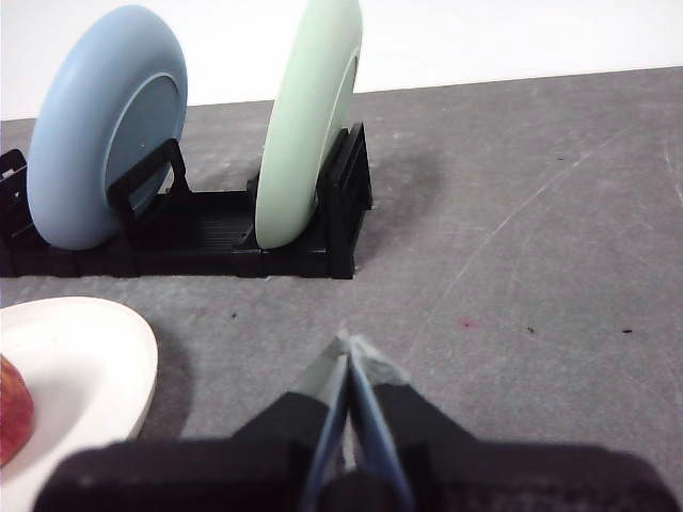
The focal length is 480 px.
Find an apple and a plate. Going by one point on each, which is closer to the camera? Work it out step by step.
Apple: pixel (15, 397), depth ≈ 25.0 cm
Plate: pixel (114, 104), depth ≈ 32.1 cm
Depths: 25.0 < 32.1
Answer: apple
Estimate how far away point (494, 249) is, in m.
0.36
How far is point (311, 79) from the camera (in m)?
0.27
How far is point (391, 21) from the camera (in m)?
0.69
